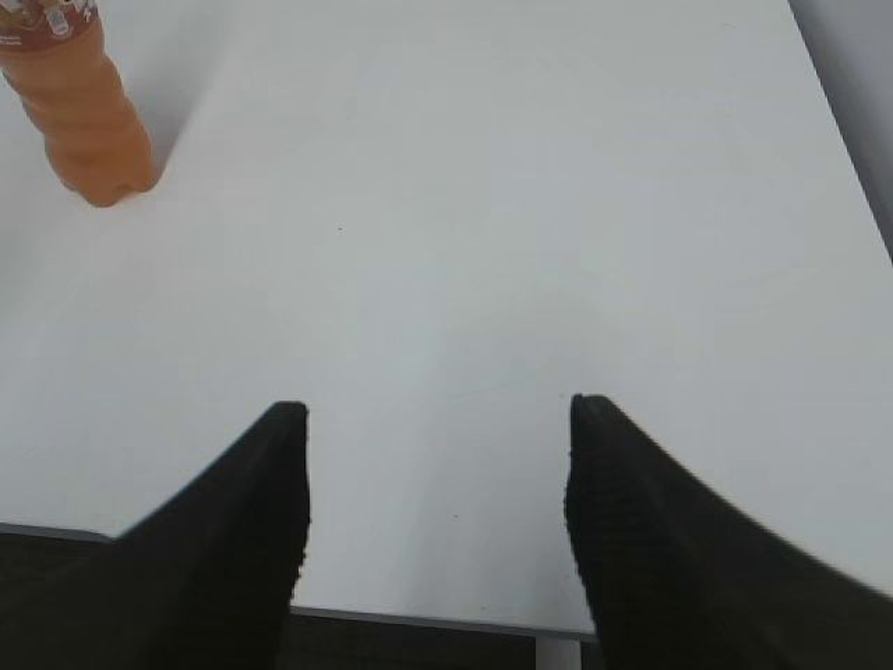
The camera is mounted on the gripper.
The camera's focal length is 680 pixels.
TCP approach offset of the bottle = 0.302 m
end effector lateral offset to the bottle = 0.203 m left
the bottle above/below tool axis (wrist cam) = 0.038 m up
